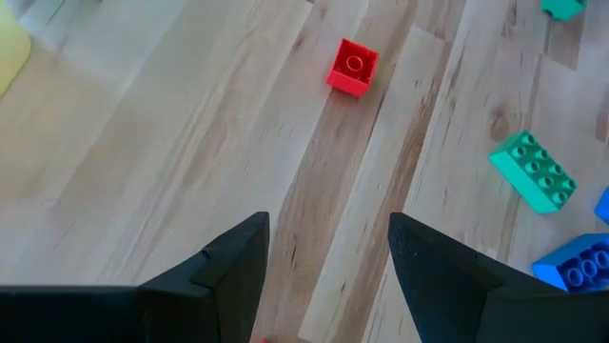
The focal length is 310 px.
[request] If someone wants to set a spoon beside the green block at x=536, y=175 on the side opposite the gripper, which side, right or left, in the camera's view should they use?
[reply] Right.
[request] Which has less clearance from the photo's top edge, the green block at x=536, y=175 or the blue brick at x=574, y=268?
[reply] The green block.
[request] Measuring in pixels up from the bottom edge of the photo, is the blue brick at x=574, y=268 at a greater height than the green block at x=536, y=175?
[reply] No.
